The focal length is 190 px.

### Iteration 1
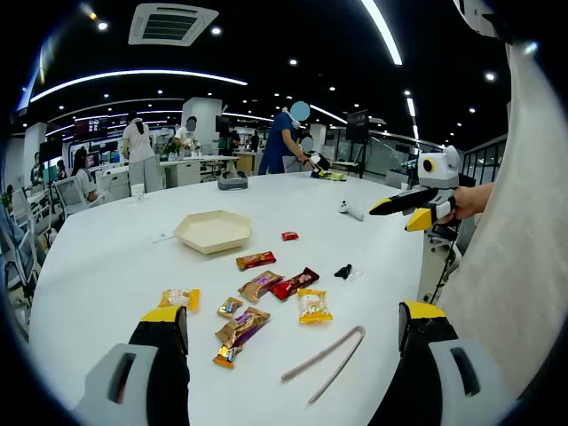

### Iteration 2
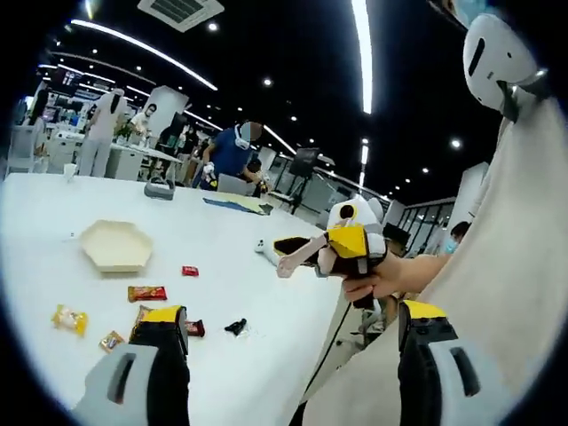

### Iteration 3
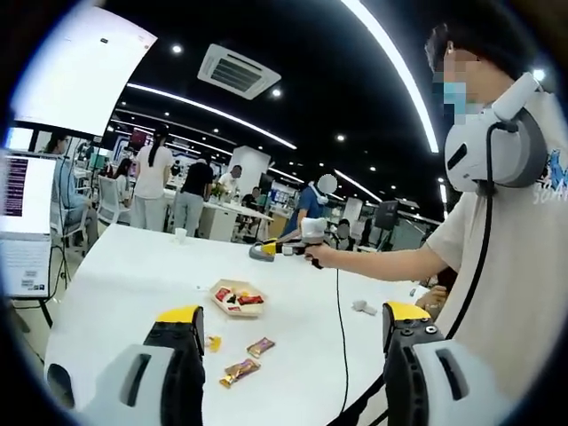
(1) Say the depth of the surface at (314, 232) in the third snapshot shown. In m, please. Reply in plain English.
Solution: 0.529 meters, roughly.
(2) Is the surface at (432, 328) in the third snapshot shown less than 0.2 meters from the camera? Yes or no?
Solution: yes
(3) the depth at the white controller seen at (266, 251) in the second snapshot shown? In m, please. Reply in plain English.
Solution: That's 0.715 meters.
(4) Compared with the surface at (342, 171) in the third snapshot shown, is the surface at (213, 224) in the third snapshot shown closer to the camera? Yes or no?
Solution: yes
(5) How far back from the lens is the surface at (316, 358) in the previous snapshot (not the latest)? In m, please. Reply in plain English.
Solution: Maybe 0.306 meters.
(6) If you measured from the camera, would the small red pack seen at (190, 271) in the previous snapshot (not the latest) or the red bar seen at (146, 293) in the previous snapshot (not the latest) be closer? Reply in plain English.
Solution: The red bar.
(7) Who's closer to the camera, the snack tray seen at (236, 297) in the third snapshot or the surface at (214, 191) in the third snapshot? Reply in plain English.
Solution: That would be the snack tray seen at (236, 297) in the third snapshot.
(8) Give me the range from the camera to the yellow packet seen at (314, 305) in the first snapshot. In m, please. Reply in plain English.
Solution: Depth: 0.270 meters.
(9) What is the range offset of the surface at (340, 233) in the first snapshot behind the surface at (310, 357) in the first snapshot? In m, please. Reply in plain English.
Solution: It's 0.374 meters deeper.
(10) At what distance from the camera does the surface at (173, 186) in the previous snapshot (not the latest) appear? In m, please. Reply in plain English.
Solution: 0.831 meters.
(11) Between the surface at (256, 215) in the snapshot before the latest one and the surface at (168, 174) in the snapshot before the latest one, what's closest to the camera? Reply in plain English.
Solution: The surface at (256, 215) in the snapshot before the latest one is the nearer one.
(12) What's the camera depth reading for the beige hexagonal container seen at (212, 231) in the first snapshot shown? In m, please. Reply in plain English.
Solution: Somewhere near 0.492 meters.
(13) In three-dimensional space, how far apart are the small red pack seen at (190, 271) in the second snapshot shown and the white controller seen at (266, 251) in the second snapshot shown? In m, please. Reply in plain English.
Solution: Just about 0.352 meters.
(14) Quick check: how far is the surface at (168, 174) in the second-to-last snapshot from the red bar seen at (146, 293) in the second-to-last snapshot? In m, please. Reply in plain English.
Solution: Around 4.080 meters, point to point.
